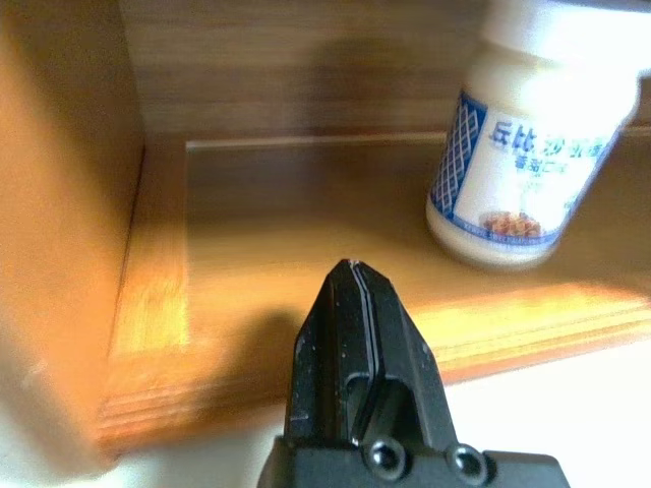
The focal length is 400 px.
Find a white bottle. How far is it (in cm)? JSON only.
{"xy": [550, 92], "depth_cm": 12.2}
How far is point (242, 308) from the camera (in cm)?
13.0
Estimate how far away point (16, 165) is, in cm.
7.0
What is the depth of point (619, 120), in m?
0.130
